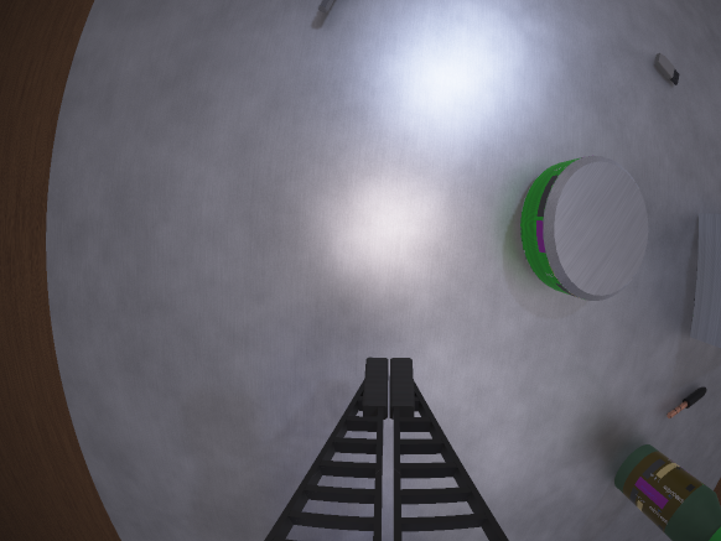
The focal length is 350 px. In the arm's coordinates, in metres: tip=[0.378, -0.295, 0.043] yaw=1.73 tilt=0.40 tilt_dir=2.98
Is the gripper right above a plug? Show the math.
Plug: pixel (667, 68)
Going straight down, the gripper lands at: (374, 319)
Error right in the picture ≈ 0.242 m
Error up in the picture ≈ 0.199 m
Picture right, in the arm's axes = (cos(yaw), sin(yaw)) = (cos(1.73), sin(1.73)) = (-0.159, 0.987)
Picture up, in the arm's axes = (-sin(yaw), cos(yaw)) = (-0.987, -0.159)
Move = error right × picture right + error up × picture up = 0.242 × (-0.159, 0.987) + 0.199 × (-0.987, -0.159) = (-0.235, 0.207) m
Goal = tip + move = (0.378, -0.295) + (-0.235, 0.207) = (0.143, -0.088) m
Distance to move = √((-0.235)² + 0.207²) = 0.313 m
Lined up (within 0.02 m)? 0.313 ≥ 0.02, so no
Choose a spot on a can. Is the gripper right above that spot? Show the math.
Can: pixel (585, 228)
Going straight down, the gripper lands at: (374, 319)
Error right in the picture ≈ 0.110 m
Error up in the picture ≈ 0.055 m
Picture right, in the arm's axes = (cos(yaw), sin(yaw)) = (cos(1.73), sin(1.73)) = (-0.159, 0.987)
Picture up, in the arm's axes = (-sin(yaw), cos(yaw)) = (-0.987, -0.159)
Move = error right × picture right + error up × picture up = 0.110 × (-0.159, 0.987) + 0.055 × (-0.987, -0.159) = (-0.072, 0.100) m
Goal = tip + move = (0.378, -0.295) + (-0.072, 0.100) = (0.306, -0.195) m
Distance to move = √((-0.072)² + 0.100²) = 0.123 m
Lined up (within 0.02 m)? 0.123 ≥ 0.02, so no
